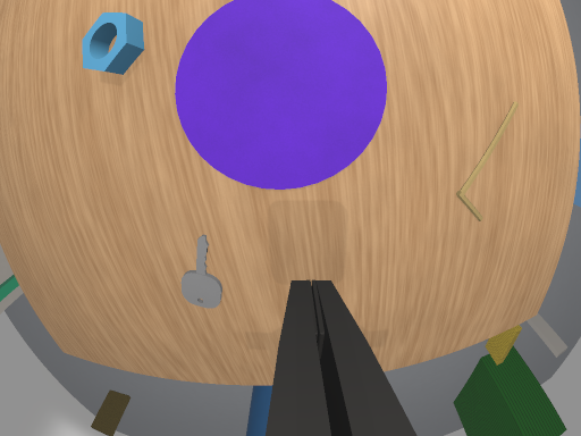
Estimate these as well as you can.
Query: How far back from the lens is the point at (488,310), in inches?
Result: The depth of the point at (488,310) is 6.1 in.
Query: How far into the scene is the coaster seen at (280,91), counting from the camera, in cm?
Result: Looking through the camera, the coaster seen at (280,91) is about 10.2 cm away.
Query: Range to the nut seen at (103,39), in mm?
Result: The range from the camera to the nut seen at (103,39) is 84 mm.
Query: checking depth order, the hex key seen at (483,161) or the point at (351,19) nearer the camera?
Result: Between the hex key seen at (483,161) and the point at (351,19), the one closer to the camera is the point at (351,19).
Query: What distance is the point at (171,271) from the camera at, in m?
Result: The camera is separated from the point at (171,271) by 0.143 m.
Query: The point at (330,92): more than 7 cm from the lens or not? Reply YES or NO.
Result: YES
